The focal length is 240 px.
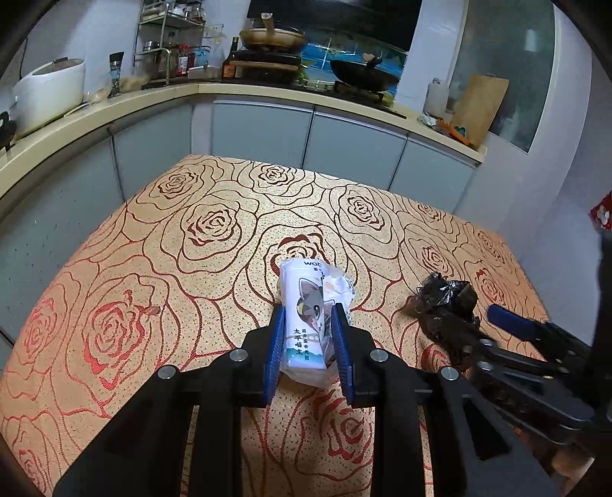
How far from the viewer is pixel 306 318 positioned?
0.115 m

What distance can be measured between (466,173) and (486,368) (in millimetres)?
1040

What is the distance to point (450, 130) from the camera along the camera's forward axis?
77.5 centimetres

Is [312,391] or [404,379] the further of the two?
[312,391]

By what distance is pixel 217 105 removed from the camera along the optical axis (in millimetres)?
673

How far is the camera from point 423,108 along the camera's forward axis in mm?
1088

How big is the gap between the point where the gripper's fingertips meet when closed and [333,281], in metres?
0.025

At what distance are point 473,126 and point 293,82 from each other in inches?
31.97

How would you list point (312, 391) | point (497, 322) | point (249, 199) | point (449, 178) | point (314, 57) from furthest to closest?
point (314, 57)
point (449, 178)
point (249, 199)
point (497, 322)
point (312, 391)

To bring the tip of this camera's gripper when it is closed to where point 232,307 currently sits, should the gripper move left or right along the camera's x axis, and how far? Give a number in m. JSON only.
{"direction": "left", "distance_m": 0.054}

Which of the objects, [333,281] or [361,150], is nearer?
[333,281]

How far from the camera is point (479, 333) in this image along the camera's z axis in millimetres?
117

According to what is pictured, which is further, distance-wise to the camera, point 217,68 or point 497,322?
point 217,68

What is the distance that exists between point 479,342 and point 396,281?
115 millimetres

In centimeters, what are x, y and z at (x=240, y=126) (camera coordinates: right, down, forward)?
(-23.2, -45.6, 73.4)

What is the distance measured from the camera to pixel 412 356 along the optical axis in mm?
160

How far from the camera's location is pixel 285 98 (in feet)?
2.204

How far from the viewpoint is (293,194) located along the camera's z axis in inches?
12.06

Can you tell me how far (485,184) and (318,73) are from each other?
1008 millimetres

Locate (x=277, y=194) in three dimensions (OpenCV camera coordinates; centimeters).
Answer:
(-3.6, -7.8, 30.0)

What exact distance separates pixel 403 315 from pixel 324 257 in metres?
0.092

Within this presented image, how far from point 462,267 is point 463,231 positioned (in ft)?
0.395

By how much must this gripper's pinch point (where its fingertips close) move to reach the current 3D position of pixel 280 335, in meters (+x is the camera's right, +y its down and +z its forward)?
(-0.011, 0.000, -0.033)

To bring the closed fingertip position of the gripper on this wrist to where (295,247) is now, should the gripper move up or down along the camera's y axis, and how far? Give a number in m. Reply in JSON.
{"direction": "up", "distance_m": 0.041}

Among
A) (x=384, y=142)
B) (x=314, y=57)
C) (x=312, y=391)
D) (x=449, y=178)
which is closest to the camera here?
(x=312, y=391)

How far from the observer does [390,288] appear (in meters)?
0.211

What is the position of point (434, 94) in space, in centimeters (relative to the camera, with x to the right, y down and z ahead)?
(74.0, -91.9, 97.5)
